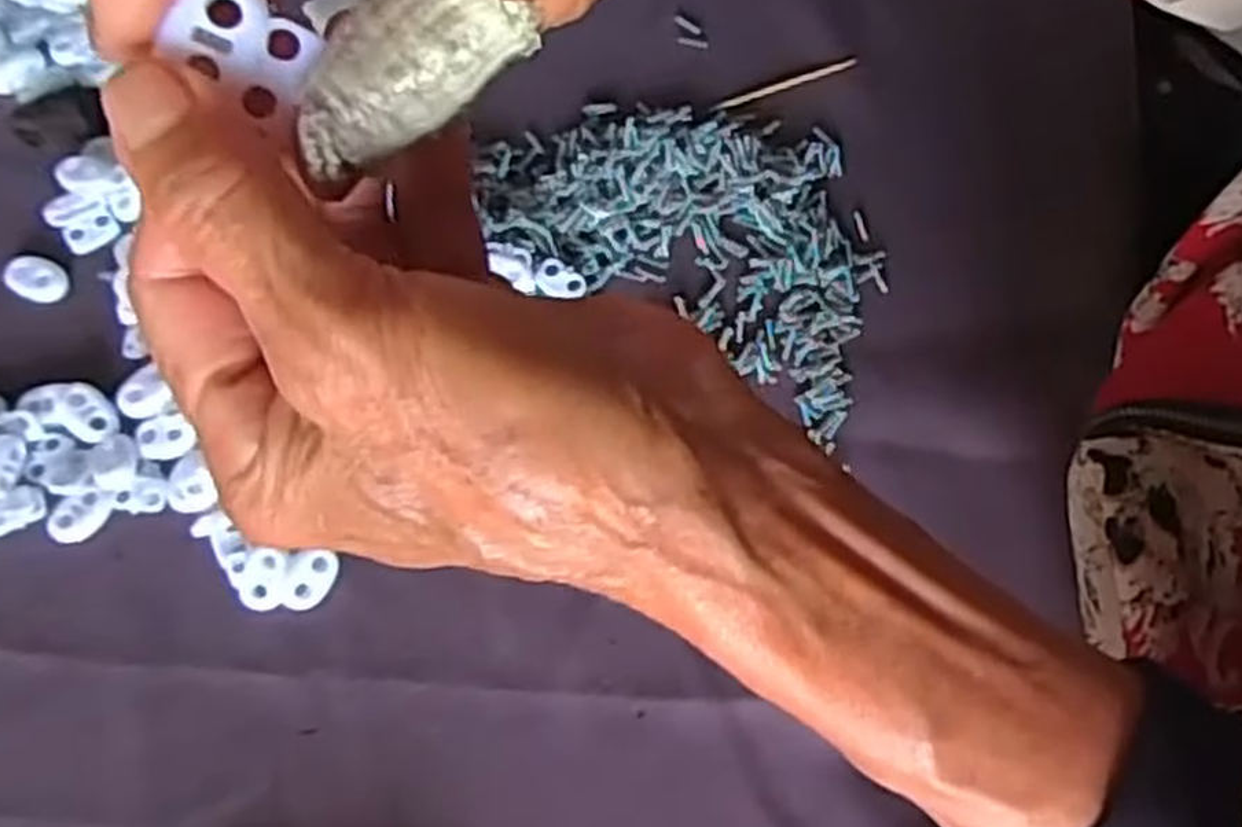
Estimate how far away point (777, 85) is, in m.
0.443
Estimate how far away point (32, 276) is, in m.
0.403
